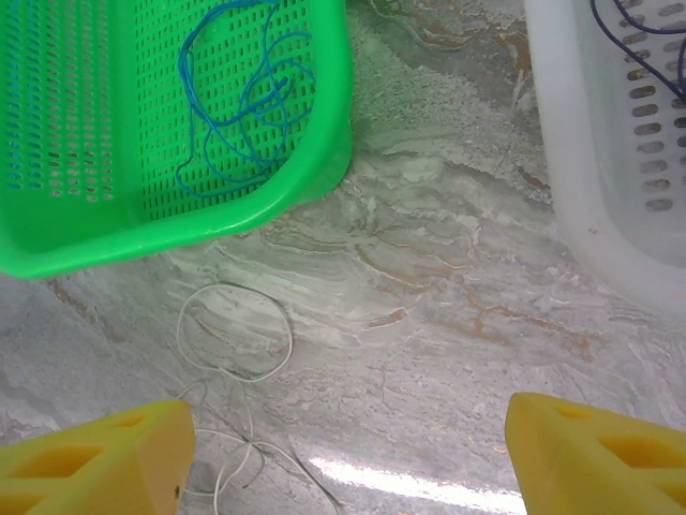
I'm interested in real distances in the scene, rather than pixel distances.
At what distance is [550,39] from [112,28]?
14.35 inches

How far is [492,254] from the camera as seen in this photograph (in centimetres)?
23.1

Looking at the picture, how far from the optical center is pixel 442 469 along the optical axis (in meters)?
0.231

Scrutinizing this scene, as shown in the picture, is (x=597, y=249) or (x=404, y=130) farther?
(x=404, y=130)

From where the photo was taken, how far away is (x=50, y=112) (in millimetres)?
301

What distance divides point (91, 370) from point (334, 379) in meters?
0.222

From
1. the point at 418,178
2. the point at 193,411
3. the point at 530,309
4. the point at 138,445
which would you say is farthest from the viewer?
the point at 193,411

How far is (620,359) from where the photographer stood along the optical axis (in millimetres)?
203

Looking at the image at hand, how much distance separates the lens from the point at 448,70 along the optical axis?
250 millimetres

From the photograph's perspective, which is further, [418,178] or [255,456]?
[255,456]

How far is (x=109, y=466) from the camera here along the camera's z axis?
64mm

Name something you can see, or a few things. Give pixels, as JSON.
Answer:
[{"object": "loose whitish cable", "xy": [233, 290]}]

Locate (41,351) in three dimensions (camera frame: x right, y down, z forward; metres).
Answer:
(-0.273, 0.084, 0.372)

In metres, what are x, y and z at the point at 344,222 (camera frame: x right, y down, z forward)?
(0.000, -0.023, 0.268)

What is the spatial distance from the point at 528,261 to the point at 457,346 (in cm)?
6.0

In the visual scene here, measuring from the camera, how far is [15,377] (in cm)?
38.3

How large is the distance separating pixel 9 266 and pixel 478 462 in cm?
28.9

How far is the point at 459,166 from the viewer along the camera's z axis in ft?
0.795
